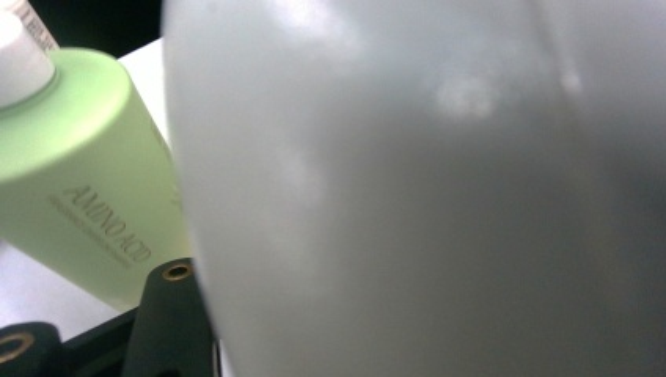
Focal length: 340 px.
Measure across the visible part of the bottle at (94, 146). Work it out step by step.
Real size ≈ 11.8 cm
Edge pixels: (94, 52), (94, 294)
Apparent size = 294 − 52 = 242 px
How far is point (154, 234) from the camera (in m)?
0.17
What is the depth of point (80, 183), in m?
0.13
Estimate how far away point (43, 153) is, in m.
0.12
